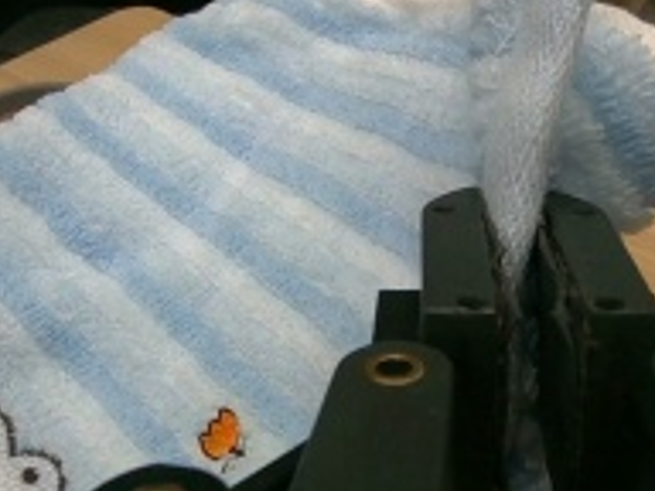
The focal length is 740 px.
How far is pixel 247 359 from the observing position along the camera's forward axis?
0.430ft

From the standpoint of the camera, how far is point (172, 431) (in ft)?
0.406

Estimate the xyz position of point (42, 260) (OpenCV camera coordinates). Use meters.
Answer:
(-0.054, 0.003, 0.154)

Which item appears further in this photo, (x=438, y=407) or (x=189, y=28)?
(x=189, y=28)

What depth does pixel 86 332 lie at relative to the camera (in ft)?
0.474

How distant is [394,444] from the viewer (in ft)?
0.198

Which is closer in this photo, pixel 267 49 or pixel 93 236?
pixel 93 236

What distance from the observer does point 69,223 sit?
16.0 centimetres

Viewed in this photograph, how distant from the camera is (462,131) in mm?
162

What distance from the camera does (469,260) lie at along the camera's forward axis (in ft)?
0.288

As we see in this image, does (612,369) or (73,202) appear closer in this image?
(612,369)

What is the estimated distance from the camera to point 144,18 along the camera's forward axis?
2.107 ft

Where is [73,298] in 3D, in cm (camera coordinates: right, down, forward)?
(-4.7, 1.0, 14.9)

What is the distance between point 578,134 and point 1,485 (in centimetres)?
11.2

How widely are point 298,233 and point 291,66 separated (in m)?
0.054

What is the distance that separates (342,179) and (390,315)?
0.262 ft

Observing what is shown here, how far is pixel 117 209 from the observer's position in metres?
0.163

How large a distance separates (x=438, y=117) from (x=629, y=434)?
104mm

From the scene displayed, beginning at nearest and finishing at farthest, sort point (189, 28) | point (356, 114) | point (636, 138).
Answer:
point (636, 138), point (356, 114), point (189, 28)

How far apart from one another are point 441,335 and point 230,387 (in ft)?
0.192

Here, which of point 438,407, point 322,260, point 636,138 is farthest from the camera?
point 322,260

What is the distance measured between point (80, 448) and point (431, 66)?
10.7cm

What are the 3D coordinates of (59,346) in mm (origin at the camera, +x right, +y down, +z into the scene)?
(-47, 18, 143)
